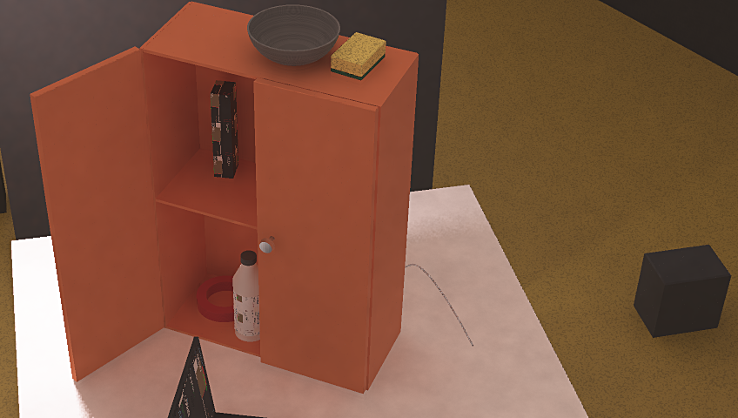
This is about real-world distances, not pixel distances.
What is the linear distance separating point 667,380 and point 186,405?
6.057ft

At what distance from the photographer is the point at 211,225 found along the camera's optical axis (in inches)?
102.35

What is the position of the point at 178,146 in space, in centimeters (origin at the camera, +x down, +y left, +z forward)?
(-11.5, 35.1, 239.8)

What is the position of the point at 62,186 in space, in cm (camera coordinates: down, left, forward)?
(-3.7, 51.3, 217.4)

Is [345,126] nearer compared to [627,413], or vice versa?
[345,126]

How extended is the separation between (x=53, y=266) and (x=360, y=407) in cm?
74.2

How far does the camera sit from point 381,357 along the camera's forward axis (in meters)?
2.474

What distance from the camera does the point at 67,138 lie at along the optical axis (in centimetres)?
213.4

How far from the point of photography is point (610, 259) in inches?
159.17

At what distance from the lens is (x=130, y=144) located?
2.251m

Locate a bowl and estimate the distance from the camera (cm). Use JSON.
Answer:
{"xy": [293, 34], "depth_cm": 220.1}

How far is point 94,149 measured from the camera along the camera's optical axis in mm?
2191

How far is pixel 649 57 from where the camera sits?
502.7 centimetres

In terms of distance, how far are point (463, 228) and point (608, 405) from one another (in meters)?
0.974

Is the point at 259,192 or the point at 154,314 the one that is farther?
the point at 154,314

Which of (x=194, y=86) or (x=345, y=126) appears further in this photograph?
(x=194, y=86)

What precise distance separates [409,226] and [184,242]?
1.771 feet

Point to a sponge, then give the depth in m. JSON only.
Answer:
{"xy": [358, 56], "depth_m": 2.112}

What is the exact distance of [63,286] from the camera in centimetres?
228.4
